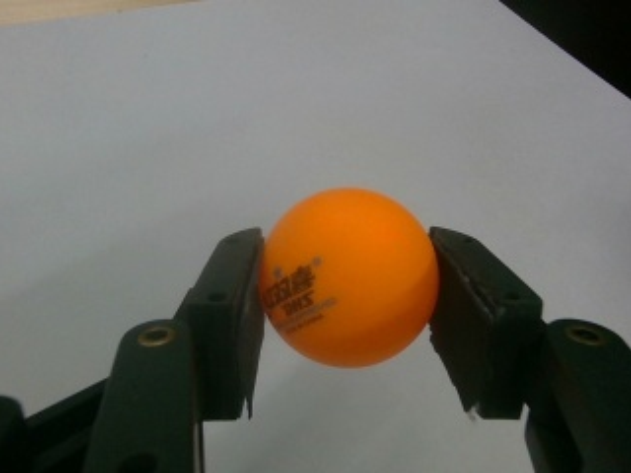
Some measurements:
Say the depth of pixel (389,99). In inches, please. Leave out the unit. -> 12
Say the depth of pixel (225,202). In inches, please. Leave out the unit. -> 9
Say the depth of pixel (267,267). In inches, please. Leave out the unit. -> 3
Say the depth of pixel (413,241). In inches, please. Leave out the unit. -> 3
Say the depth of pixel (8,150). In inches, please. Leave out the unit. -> 8
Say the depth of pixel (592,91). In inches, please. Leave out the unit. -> 16
